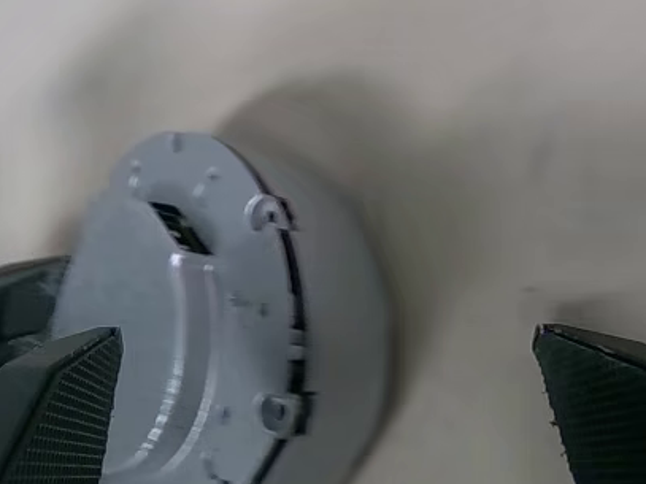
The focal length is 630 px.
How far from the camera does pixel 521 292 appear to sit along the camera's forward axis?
0.374 ft

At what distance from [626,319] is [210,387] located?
0.07m

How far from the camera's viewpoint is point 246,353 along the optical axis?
10.9 cm

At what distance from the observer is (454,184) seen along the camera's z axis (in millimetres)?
124

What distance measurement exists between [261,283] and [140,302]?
26mm

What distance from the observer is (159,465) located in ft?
0.38

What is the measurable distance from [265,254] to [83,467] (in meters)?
0.05

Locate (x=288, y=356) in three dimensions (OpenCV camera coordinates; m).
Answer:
(-0.006, 0.019, 0.104)

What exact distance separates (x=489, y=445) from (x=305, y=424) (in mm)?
34

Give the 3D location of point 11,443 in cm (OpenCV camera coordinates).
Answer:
(-3.1, 2.0, 6.0)

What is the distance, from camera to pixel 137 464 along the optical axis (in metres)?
0.11

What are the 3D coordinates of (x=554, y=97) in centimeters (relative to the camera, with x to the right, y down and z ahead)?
(4.0, -2.5, 11.5)

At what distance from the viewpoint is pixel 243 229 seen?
116 mm

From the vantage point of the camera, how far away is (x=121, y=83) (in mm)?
210

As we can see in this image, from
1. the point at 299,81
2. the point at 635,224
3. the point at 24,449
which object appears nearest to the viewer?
the point at 24,449

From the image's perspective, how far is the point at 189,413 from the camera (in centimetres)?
11.2

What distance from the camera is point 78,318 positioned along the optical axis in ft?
0.44

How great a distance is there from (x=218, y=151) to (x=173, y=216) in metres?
0.02

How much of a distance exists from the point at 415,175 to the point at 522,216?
0.93 inches

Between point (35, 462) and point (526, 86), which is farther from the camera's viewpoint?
point (526, 86)

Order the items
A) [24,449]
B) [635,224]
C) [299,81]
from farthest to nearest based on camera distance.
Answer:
1. [299,81]
2. [635,224]
3. [24,449]

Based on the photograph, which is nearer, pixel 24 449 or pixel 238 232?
pixel 24 449
